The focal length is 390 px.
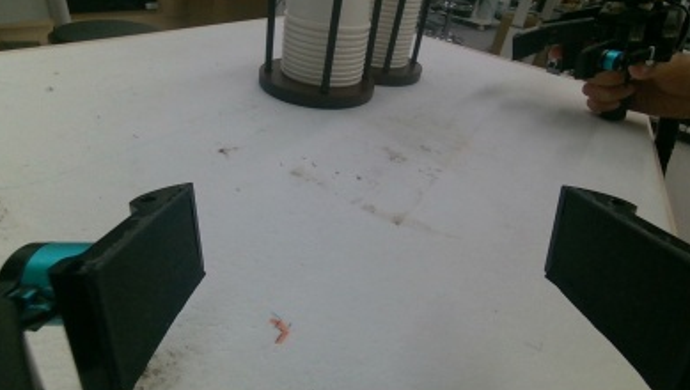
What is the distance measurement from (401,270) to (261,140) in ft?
0.458

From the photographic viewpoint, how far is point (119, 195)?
0.643 ft

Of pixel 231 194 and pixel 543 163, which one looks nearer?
pixel 231 194

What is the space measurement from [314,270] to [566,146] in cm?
27.9

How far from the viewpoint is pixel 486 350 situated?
153 millimetres

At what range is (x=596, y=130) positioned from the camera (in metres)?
0.390

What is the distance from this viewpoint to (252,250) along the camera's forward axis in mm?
179

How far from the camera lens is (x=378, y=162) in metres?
0.266

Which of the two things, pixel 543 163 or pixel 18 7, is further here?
pixel 18 7

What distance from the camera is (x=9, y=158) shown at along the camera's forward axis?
207 mm

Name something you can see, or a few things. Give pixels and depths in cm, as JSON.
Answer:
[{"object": "cup stacks", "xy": [321, 38], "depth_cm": 30.9}]

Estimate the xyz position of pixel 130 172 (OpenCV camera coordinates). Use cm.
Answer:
(-12.0, -1.2, 21.3)

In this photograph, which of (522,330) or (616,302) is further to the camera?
(522,330)

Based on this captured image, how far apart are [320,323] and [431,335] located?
4.5 centimetres

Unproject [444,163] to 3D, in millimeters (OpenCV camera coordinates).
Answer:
(71, -22, 279)

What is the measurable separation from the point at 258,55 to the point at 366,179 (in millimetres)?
254

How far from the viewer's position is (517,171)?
0.944 feet

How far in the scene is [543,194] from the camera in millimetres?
265
